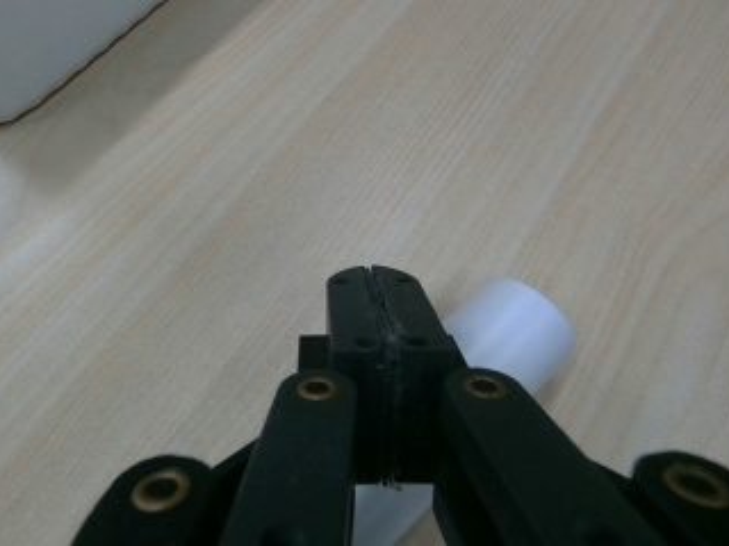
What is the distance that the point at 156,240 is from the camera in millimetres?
146

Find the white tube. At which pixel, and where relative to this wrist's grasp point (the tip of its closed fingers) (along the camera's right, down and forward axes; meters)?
(511,331), offset (0.027, 0.005, -0.013)

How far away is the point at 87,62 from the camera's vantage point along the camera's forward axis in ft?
0.576

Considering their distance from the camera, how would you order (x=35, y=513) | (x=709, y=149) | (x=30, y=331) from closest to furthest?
(x=35, y=513) → (x=30, y=331) → (x=709, y=149)

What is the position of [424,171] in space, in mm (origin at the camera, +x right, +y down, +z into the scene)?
(19, -32, 157)

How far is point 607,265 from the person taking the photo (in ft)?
0.463

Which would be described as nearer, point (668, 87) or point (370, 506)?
point (370, 506)

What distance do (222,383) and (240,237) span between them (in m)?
0.044

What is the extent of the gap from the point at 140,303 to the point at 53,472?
0.047 meters

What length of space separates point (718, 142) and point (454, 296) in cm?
10.0

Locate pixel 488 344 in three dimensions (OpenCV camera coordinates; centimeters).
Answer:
(2.4, 1.4, 9.8)

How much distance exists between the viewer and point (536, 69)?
6.95 inches

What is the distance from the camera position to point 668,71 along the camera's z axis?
0.175 m

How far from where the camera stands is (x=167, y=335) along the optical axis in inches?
5.21

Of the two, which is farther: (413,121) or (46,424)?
(413,121)

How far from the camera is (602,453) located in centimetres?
11.8

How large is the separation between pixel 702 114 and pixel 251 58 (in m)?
0.155

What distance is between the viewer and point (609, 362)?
0.421 feet
